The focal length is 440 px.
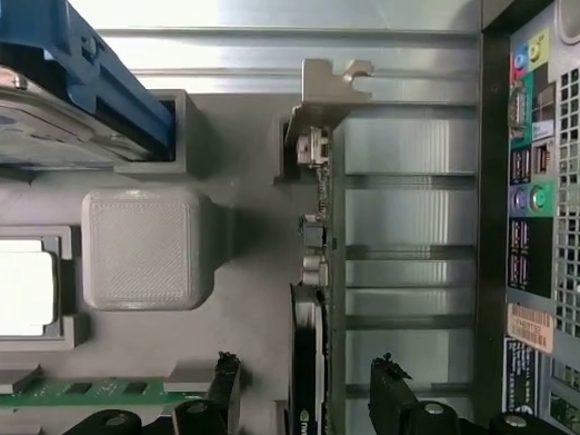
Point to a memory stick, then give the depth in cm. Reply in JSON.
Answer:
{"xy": [88, 388], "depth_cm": 22.2}

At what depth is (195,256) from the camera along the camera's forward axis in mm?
100

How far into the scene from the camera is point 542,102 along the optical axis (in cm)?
20.4

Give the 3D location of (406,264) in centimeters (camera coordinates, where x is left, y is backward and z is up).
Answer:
(-6.6, -24.7, -2.7)

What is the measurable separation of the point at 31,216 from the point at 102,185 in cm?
4.2

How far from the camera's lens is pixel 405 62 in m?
0.25

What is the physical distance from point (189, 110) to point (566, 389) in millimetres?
228

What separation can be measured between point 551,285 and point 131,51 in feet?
0.80

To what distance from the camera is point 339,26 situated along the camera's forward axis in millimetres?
248

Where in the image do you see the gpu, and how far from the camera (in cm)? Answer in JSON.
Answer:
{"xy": [310, 342], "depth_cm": 16.4}

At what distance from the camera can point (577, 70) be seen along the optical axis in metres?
0.18

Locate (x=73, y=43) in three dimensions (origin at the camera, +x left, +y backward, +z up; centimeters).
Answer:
(5.0, -10.2, 4.0)

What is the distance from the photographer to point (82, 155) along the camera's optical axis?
18.5cm

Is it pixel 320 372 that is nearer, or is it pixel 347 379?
pixel 320 372

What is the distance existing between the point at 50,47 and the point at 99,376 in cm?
19.7

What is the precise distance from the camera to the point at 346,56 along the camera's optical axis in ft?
0.81

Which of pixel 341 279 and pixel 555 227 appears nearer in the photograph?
pixel 555 227

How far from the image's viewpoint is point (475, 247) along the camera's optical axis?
0.776 feet

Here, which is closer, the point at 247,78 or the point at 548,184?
the point at 548,184
